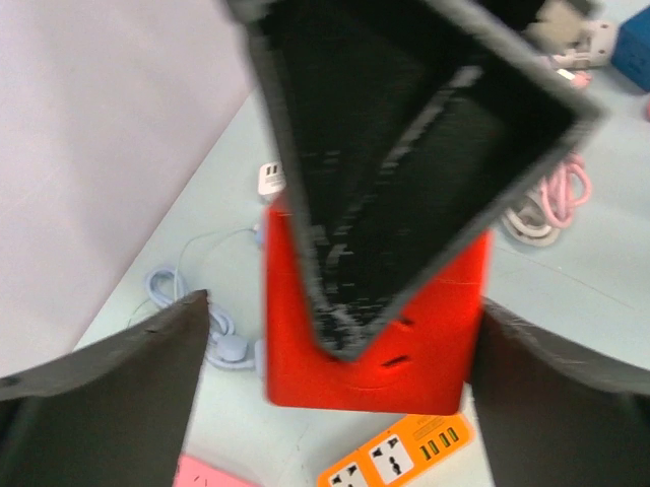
**Question:** Report the depth value at the cube at (372, 346).
A) 11.8 cm
B) 6.2 cm
C) 22.5 cm
**Answer:** A) 11.8 cm

**Question:** Under 20 cm from the camera, the spot at pixel (284, 283)?
A) No
B) Yes
**Answer:** B) Yes

**Question:** For this photo, is the spot at pixel (136, 260) or the spot at pixel (120, 443) closer to the camera?
A) the spot at pixel (136, 260)
B) the spot at pixel (120, 443)
**Answer:** B) the spot at pixel (120, 443)

**Question:** How far away from the viewer does the spot at pixel (147, 267) sit?
A) 67.3 cm
B) 136.9 cm
**Answer:** A) 67.3 cm

